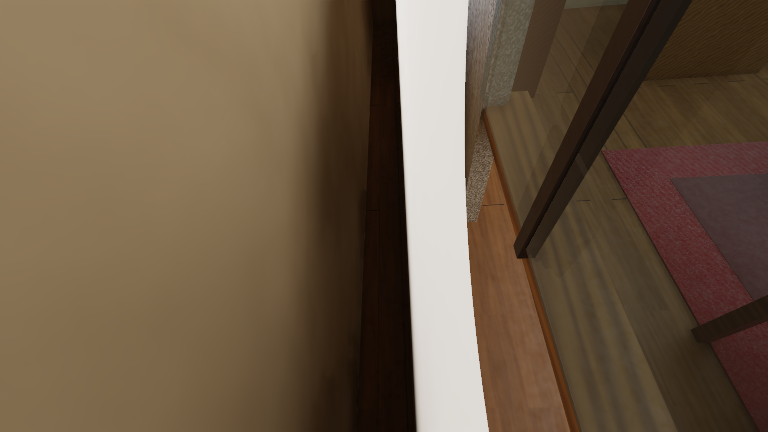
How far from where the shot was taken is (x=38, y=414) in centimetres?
21.6

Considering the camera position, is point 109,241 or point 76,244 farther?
point 109,241

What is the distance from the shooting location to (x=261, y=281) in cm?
55.6

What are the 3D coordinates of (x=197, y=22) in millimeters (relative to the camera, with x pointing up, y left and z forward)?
(241, 233, 409)

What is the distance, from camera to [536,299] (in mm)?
700

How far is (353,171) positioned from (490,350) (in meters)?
1.091

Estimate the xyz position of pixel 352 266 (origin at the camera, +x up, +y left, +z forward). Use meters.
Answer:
(-0.231, 0.144, 1.499)

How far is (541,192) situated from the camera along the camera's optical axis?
0.579 metres

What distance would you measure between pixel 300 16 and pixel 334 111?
0.411m

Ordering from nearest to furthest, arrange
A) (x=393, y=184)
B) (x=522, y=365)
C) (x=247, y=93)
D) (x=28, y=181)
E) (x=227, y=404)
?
(x=28, y=181) → (x=227, y=404) → (x=247, y=93) → (x=522, y=365) → (x=393, y=184)

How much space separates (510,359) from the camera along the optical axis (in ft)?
4.993

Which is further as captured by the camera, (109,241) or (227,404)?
(227,404)

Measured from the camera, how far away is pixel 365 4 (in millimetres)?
2775

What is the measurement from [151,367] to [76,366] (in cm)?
7.8

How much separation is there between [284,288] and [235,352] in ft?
0.660

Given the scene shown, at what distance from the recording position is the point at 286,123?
71.3cm

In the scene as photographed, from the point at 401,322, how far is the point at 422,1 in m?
1.717

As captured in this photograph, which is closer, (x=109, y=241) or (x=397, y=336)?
(x=109, y=241)

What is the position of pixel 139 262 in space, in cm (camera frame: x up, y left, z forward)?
(-4.3, 22.6, 30.3)

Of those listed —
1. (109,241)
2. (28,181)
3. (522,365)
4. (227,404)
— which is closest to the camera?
(28,181)

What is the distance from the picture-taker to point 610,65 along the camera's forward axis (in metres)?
0.376

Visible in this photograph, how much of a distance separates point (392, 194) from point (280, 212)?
5.030ft

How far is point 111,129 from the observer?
0.280 meters
